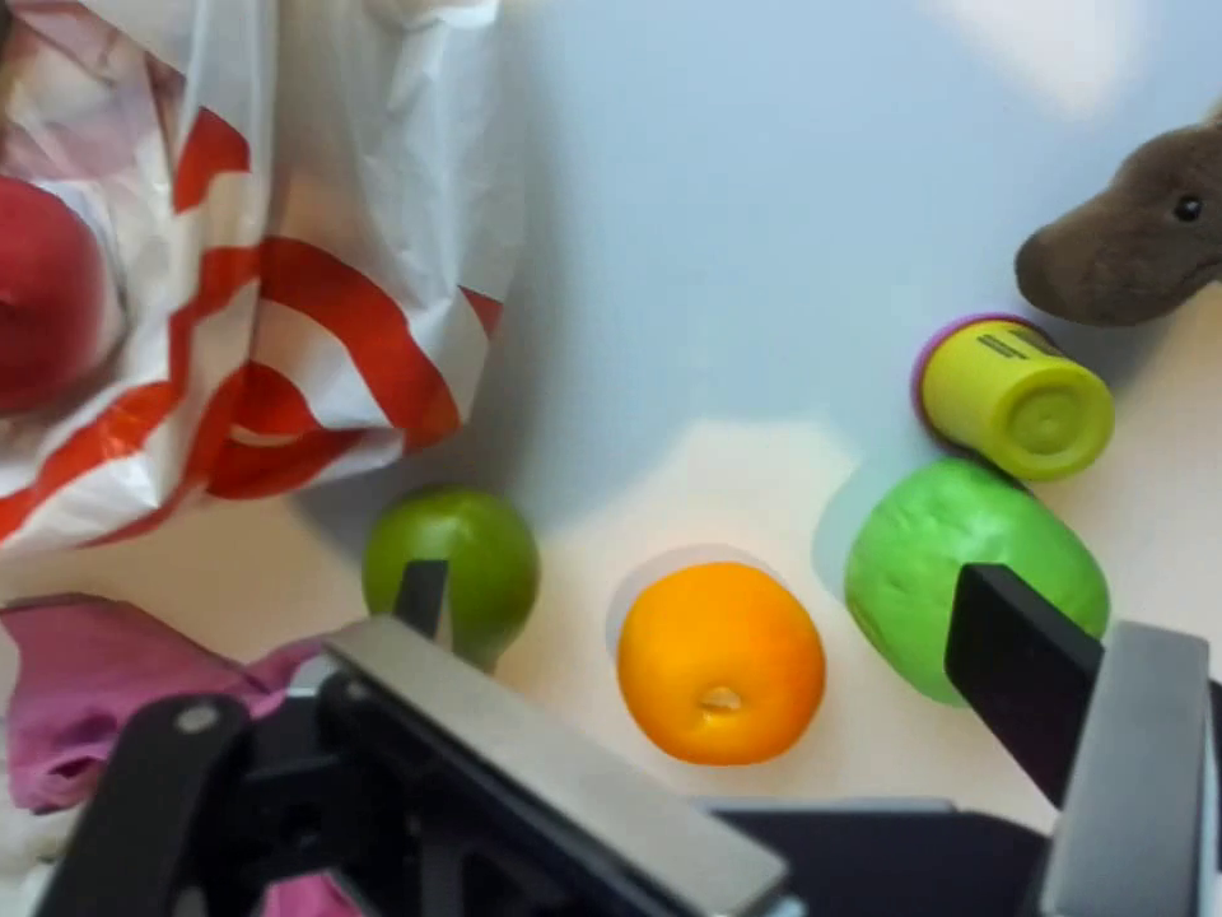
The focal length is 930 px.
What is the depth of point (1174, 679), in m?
0.117
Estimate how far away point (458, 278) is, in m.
0.290
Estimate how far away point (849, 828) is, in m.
0.091
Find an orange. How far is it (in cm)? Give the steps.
Pixel: (723, 662)
Opposite edges: (695, 546), (739, 766)
Apparent span = √((739 − 695)² + (766 − 546)²) = 224 px
Real span ≈ 8.4 cm
Depth = focal length × real span / apparent span = 930 × 8.4 / 224 = 34.9 cm
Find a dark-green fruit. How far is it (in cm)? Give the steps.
Pixel: (474, 562)
Opposite edges: (376, 524), (535, 604)
Apparent span = √((535 − 376)² + (604 − 524)²) = 178 px
Real span ≈ 6.4 cm
Depth = focal length × real span / apparent span = 930 × 6.4 / 178 = 33.4 cm
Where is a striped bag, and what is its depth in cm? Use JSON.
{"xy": [322, 331], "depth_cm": 30.9}
